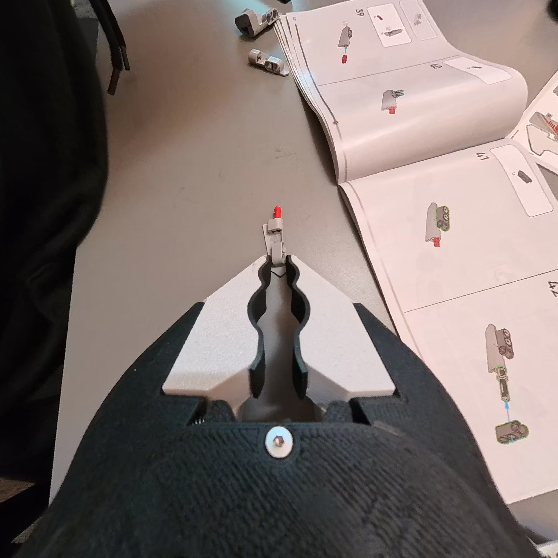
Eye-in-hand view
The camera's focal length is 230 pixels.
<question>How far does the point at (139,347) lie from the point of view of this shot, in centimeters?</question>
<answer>roughly 15 cm</answer>
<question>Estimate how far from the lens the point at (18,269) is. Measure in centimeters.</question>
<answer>roughly 16 cm</answer>
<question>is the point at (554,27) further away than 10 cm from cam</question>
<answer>yes</answer>
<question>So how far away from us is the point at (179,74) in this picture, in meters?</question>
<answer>roughly 0.21 m</answer>
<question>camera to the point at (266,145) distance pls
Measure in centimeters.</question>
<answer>roughly 18 cm</answer>
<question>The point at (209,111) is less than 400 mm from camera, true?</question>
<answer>yes</answer>
